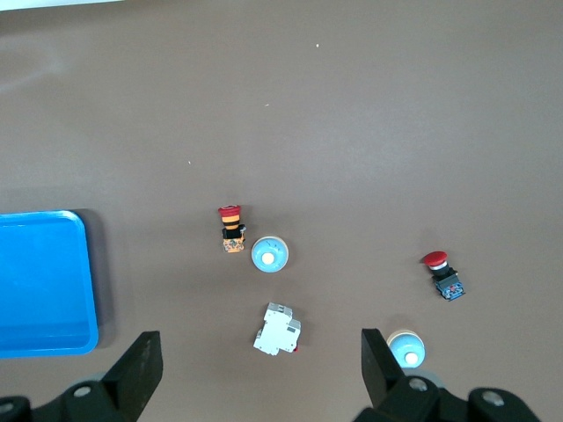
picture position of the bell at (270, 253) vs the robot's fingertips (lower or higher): Higher.
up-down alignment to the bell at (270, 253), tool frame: Down 5.7 centimetres.
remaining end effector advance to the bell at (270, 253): 40.5 centimetres.
